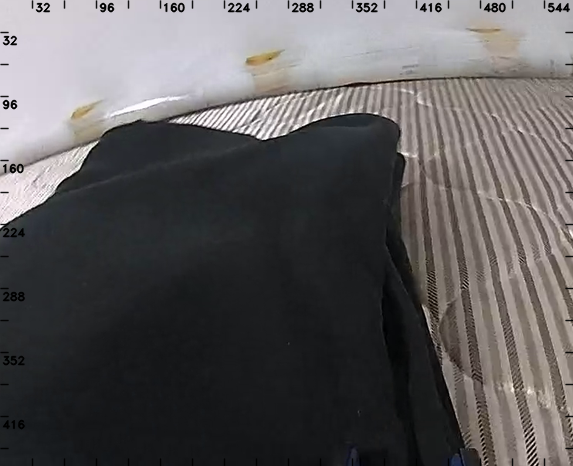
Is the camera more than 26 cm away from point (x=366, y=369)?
no
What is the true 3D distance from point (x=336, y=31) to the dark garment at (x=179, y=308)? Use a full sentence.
Taking depth into account, point (x=336, y=31) and the dark garment at (x=179, y=308) are 45.9 cm apart.
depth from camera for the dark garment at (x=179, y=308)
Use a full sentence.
The distance between the camera and the dark garment at (x=179, y=308) comes out to 17.5 cm.
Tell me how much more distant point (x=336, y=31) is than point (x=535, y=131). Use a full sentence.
From the viewpoint, point (x=336, y=31) is farther than point (x=535, y=131) by approximately 18.6 cm.
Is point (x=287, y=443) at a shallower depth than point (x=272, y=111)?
yes
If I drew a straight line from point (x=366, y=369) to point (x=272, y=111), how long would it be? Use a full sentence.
Point (x=272, y=111) lies at a distance from point (x=366, y=369) of about 38.2 cm.
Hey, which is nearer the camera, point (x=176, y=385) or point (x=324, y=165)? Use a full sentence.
Checking point (x=176, y=385) against point (x=324, y=165), the one with less depth is point (x=176, y=385).
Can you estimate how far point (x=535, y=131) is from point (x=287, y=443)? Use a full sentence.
The distance from point (x=287, y=443) to point (x=535, y=131) is 33.4 cm.
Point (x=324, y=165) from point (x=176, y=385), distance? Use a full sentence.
Point (x=176, y=385) lies at a distance from point (x=324, y=165) of about 13.7 cm.
